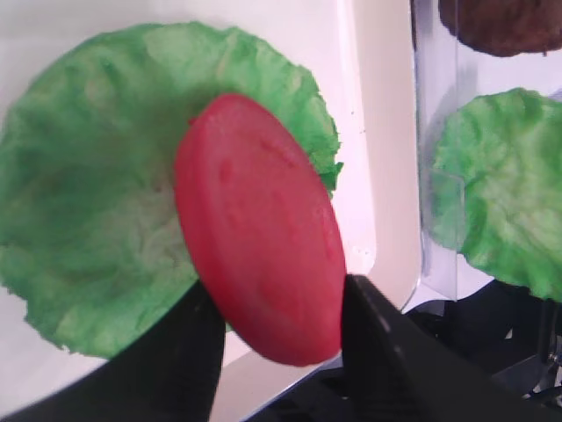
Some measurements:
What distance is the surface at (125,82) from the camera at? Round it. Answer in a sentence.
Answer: Looking through the camera, the surface at (125,82) is about 12 cm away.
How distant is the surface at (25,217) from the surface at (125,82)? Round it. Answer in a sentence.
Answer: distance from the surface at (125,82) to the surface at (25,217) is roughly 5 cm
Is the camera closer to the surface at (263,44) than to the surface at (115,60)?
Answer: No.
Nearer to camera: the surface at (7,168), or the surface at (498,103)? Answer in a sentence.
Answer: Comparing the surface at (7,168) and the surface at (498,103), the smaller distance from the camera belongs to the surface at (7,168).
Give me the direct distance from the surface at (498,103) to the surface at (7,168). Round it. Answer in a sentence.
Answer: Between the surface at (498,103) and the surface at (7,168), the distance is 20 cm.
